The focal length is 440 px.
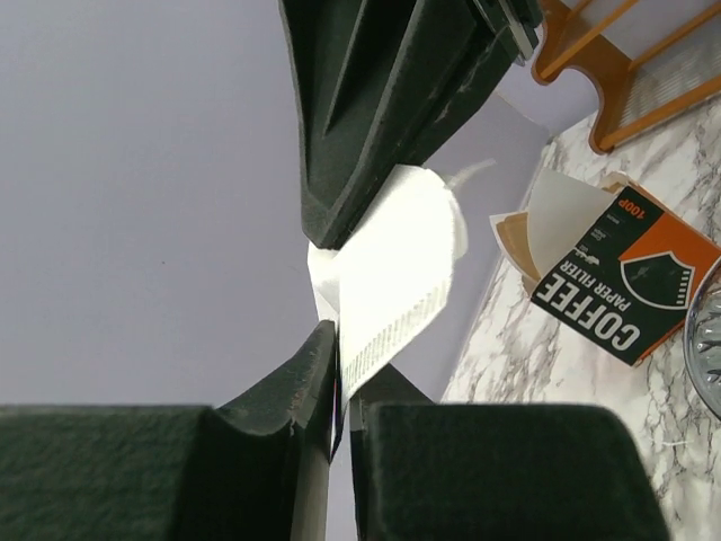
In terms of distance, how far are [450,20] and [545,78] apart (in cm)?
65.4

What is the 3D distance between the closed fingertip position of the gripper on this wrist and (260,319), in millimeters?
557

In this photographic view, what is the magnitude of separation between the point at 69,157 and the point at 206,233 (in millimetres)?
216

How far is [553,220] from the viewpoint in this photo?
409 mm

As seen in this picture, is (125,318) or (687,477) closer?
(687,477)

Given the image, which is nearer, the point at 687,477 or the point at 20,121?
the point at 687,477

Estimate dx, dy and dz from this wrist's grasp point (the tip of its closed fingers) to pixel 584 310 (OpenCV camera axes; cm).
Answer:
(21.8, 1.4, 27.3)

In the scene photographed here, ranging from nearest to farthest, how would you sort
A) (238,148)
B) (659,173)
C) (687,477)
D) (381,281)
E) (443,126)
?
(381,281) → (443,126) → (687,477) → (659,173) → (238,148)

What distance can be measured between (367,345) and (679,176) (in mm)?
583

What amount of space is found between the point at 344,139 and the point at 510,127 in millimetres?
889

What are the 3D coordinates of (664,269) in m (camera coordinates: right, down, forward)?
(0.273, -0.006, 0.397)

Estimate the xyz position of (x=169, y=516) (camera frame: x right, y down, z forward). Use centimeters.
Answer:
(-1.4, 1.8, 3.2)

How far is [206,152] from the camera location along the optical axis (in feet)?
2.270

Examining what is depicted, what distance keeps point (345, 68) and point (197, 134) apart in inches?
25.16

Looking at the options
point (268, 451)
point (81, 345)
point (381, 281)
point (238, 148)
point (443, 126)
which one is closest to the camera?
point (268, 451)

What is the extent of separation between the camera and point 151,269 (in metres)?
0.639

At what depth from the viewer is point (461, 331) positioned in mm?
801

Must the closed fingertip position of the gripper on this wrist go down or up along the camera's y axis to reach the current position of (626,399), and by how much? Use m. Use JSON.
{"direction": "down", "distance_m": 0.102}

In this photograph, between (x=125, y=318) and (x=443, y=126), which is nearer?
(x=443, y=126)

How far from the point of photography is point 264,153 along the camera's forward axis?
28.45 inches

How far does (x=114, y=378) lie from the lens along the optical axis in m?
0.603

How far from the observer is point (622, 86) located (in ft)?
2.346

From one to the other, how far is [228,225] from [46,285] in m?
0.255

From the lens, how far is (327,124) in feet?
0.452

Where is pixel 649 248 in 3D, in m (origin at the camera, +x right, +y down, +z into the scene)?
(0.255, -0.025, 0.391)

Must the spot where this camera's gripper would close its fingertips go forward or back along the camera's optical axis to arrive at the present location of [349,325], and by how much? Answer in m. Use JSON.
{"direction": "back", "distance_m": 0.036}

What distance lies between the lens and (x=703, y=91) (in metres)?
0.537
